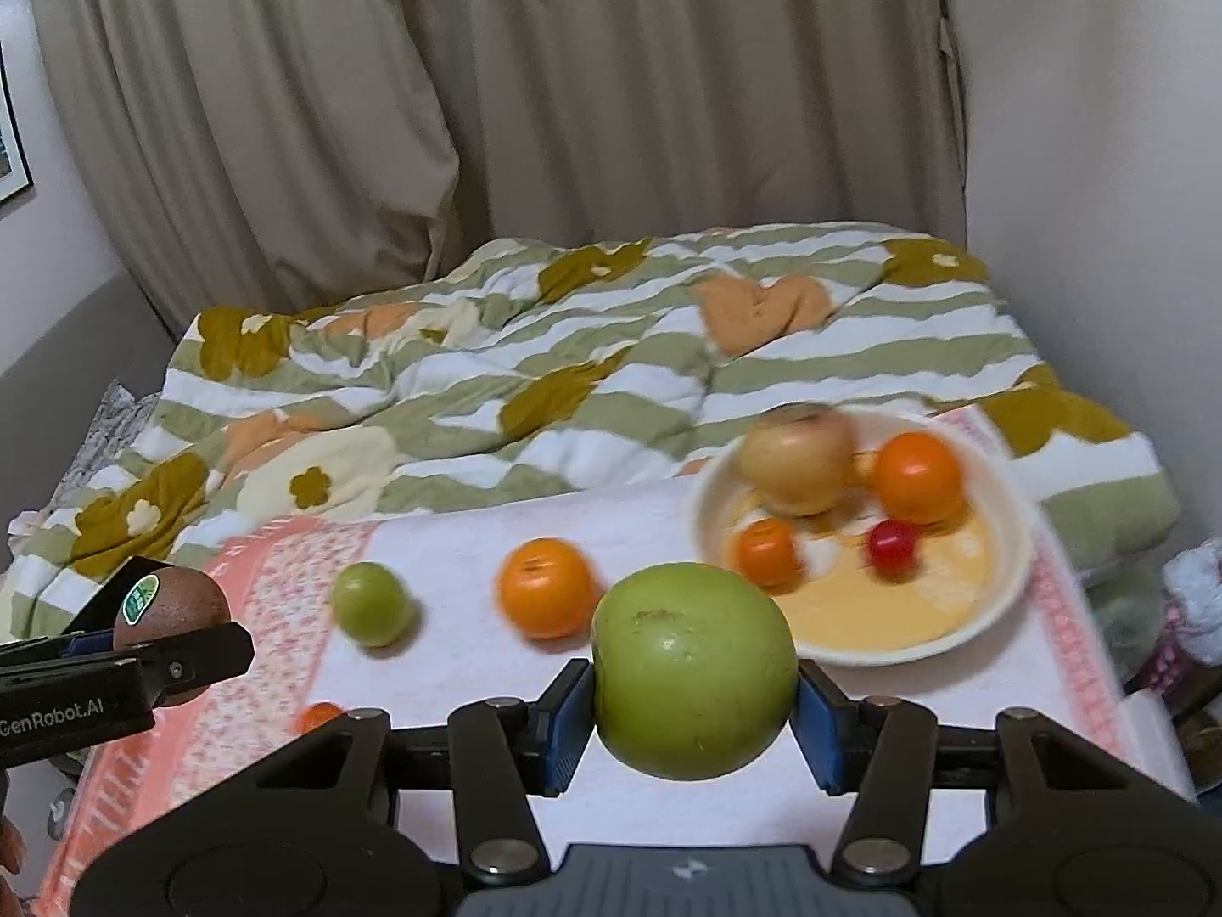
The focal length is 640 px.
(1) What width must the gripper clear to close on the green fruit located at column 695, row 657?
1) 6 cm 2) 4 cm
Solution: 2)
(2) How far does the green fruit located at column 695, row 657 lie from the point of view of this shot?
1) 7 cm 2) 12 cm 3) 5 cm
Solution: 2)
(3) camera to the striped quilt located at column 308, row 423 distance pls
1) 356 cm 2) 92 cm 3) 181 cm 4) 46 cm
Solution: 2)
